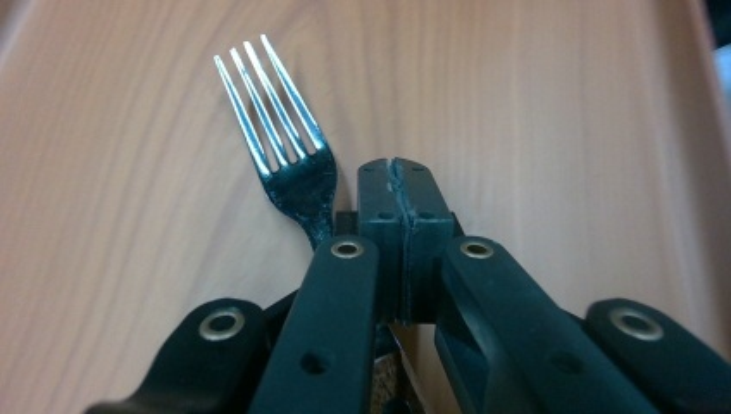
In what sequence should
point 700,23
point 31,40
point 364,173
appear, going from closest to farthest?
point 364,173, point 700,23, point 31,40

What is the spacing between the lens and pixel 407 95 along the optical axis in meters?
0.12

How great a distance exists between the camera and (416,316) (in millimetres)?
85

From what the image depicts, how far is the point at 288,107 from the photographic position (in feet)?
0.41

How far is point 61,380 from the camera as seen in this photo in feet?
0.34

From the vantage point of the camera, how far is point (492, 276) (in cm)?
6.7

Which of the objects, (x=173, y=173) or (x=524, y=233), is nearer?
(x=524, y=233)

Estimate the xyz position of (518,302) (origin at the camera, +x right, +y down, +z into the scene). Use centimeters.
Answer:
(2.5, 1.6, 6.1)

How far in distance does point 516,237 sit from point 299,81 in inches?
3.42

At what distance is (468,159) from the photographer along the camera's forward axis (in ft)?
0.37

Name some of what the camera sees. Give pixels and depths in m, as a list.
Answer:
- fork (281, 137): 0.121 m

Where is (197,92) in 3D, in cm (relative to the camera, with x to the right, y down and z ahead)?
(-6.0, -4.1, 13.3)

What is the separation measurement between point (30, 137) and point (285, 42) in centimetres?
10.0

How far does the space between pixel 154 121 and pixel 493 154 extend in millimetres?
116

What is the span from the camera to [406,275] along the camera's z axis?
0.272 feet

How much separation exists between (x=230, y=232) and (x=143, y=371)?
0.04 meters

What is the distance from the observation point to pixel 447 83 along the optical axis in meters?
0.12

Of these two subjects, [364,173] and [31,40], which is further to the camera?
[31,40]
